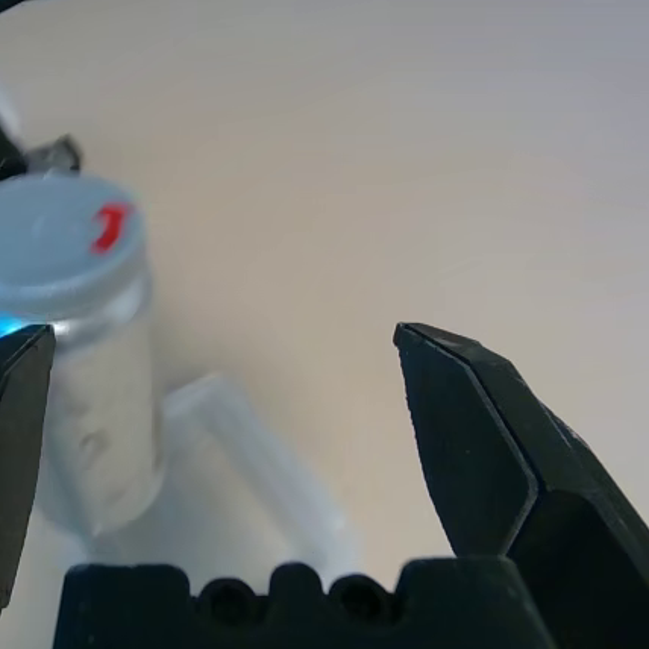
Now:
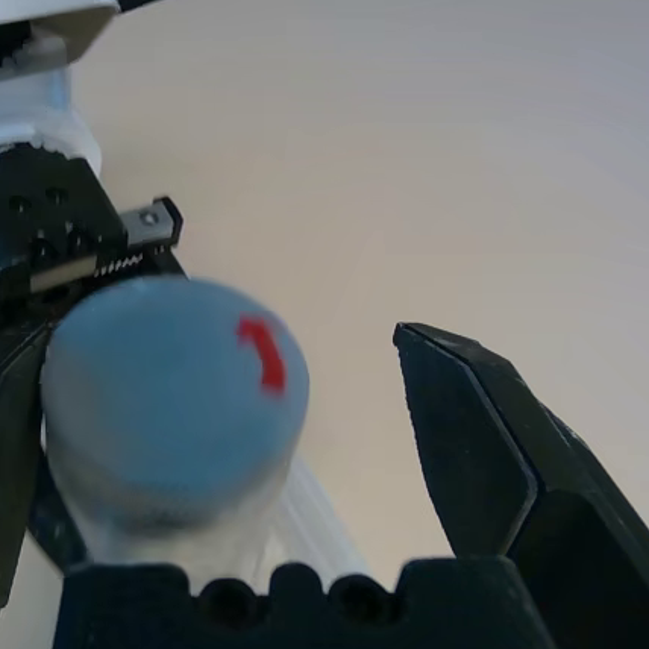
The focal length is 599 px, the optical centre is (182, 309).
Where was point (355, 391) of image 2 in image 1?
[298, 335]
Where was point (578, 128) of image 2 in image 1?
[504, 88]
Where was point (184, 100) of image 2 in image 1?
[131, 97]
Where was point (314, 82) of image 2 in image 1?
[254, 70]
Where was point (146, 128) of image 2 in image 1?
[96, 125]
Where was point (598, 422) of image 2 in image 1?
[524, 341]
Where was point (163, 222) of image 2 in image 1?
[61, 159]
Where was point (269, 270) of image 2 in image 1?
[215, 238]
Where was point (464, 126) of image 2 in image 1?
[396, 96]
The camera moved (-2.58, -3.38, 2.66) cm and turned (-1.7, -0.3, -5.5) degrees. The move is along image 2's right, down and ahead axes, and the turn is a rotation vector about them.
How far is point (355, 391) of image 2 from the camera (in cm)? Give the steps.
Same point in image 1: (298, 335)
Lens distortion: small
Without the rotation = (298, 335) rotated by (1.7, 0.3, 5.5) degrees = (299, 328)
Disparity in y = 328 - 391 = -63 px
Pixels from centre = 328 - 309 = 19 px
Depth = (focal length × move down - pixels from centre × move ahead) / disparity = (599 × (-3.38) - 19 × 2.66) / (-63) = (-2024.62 - 50.54) / (-63) = -2075.16 / (-63) = 32.9 cm
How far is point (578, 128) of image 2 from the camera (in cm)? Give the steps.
Same point in image 1: (504, 88)
Lens distortion: small
Without the rotation = (504, 88) rotated by (1.7, 0.3, 5.5) degrees = (532, 100)
Disparity in x = 532 - 578 = -46 px
Pixels from centre = 532 - 182 = 350 px
Depth = (focal length × move right - pixels from centre × move ahead) / disparity = (599 × (-2.58) - 350 × 2.66) / (-46) = (-1545.42 - 931) / (-46) = -2476.42 / (-46) = 53.8 cm
